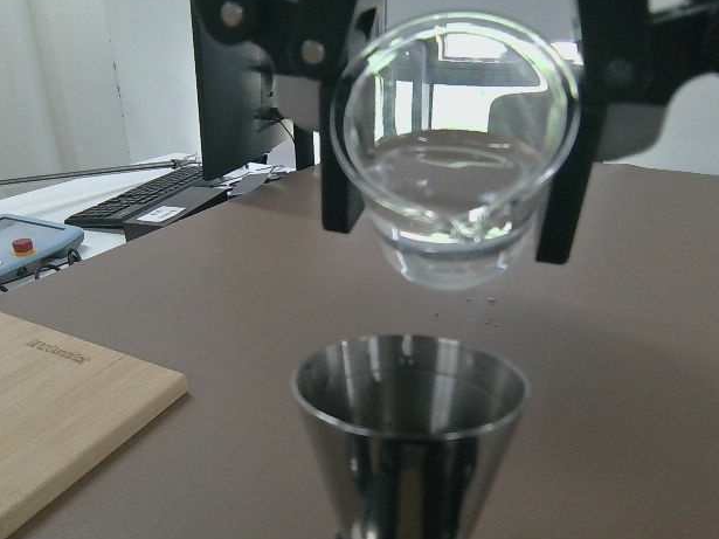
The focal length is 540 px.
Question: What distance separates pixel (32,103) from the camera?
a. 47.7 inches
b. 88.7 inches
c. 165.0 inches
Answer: b.

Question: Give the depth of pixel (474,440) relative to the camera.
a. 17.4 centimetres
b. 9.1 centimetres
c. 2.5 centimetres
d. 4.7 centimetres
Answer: b.

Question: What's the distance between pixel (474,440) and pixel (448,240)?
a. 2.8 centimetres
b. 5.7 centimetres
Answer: b.

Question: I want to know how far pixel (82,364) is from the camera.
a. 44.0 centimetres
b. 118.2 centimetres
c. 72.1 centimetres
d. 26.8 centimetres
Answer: a.

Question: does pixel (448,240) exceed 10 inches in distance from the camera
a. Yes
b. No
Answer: b.

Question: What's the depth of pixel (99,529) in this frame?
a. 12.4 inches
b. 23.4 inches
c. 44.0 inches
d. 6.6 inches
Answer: a.

